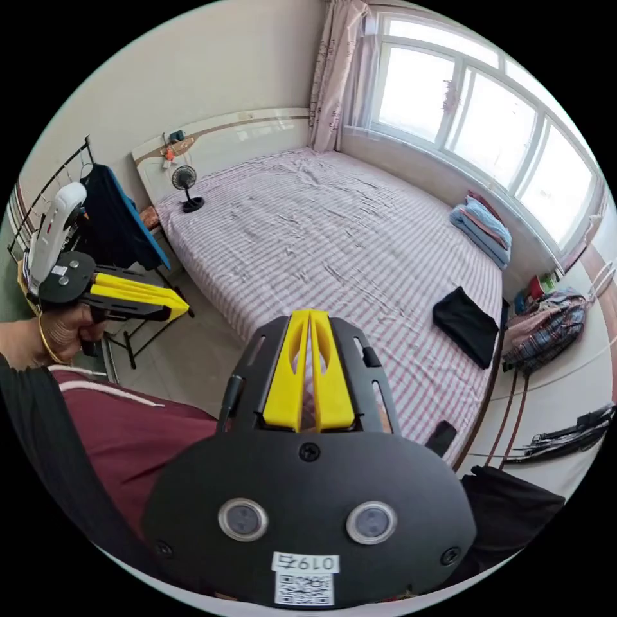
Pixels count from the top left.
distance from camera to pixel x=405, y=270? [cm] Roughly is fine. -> I'd estimate 72 centimetres.
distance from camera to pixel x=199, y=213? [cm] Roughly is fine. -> I'd estimate 87 centimetres.
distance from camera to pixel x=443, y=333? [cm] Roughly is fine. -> I'd estimate 57 centimetres.
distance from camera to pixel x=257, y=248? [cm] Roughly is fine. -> I'd estimate 74 centimetres.
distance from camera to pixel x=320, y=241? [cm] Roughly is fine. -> I'd estimate 77 centimetres.
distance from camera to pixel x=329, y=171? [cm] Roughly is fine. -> I'd estimate 124 centimetres.
